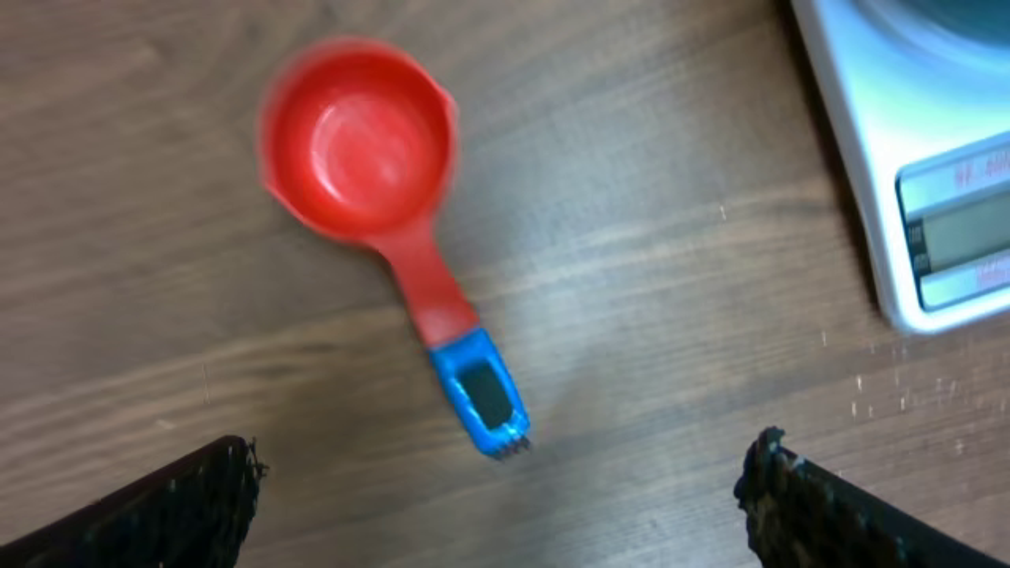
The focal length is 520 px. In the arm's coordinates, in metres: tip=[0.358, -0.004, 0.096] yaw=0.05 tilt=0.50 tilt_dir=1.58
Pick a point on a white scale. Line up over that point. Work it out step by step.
White scale: at (909, 56)
Where the gripper would land: (498, 390)
Offset right in the picture ≈ 0.145 m
Offset up in the picture ≈ 0.119 m
Picture right, in the arm's axes = (cos(yaw), sin(yaw)) = (cos(0.05), sin(0.05)) = (0.999, 0.050)
Picture up, in the arm's axes = (-sin(yaw), cos(yaw)) = (-0.050, 0.999)
Move = offset right × picture right + offset up × picture up = 0.145 × (0.999, 0.050) + 0.119 × (-0.050, 0.999) = (0.139, 0.126) m
New position = tip + move = (0.358, -0.004) + (0.139, 0.126) = (0.497, 0.122) m
Distance to move = √(0.139² + 0.126²) = 0.188 m
Lined up already (within 0.02 m)? 0.188 ≥ 0.02, so no
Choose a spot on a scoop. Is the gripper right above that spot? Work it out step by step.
Scoop: at (359, 112)
Where the gripper would land: (498, 390)
Offset right in the picture ≈ -0.050 m
Offset up in the picture ≈ 0.100 m
Picture right, in the arm's axes = (cos(yaw), sin(yaw)) = (cos(0.05), sin(0.05)) = (0.999, 0.050)
Picture up, in the arm's axes = (-sin(yaw), cos(yaw)) = (-0.050, 0.999)
Move = offset right × picture right + offset up × picture up = -0.050 × (0.999, 0.050) + 0.100 × (-0.050, 0.999) = (-0.055, 0.097) m
New position = tip + move = (0.358, -0.004) + (-0.055, 0.097) = (0.303, 0.093) m
Distance to move = √((-0.055)² + 0.097²) = 0.112 m
Lined up (within 0.02 m)? 0.112 ≥ 0.02, so no
